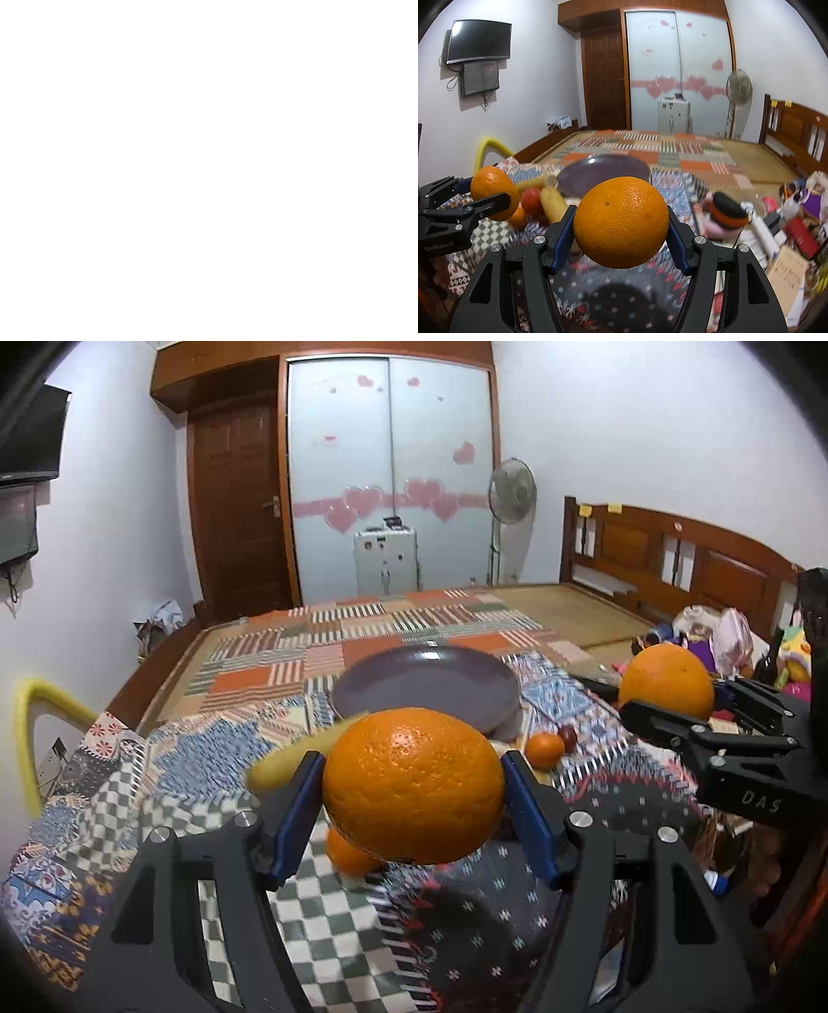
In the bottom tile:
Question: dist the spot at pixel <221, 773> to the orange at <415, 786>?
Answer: 254 mm

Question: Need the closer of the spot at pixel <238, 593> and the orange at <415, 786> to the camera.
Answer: The orange at <415, 786>

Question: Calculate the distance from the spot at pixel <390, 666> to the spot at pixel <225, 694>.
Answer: 577 mm

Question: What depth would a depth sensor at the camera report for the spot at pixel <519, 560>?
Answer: 2104 mm

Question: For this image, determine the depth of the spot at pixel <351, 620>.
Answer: 1136 mm

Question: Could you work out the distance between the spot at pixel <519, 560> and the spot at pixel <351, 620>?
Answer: 1512 mm

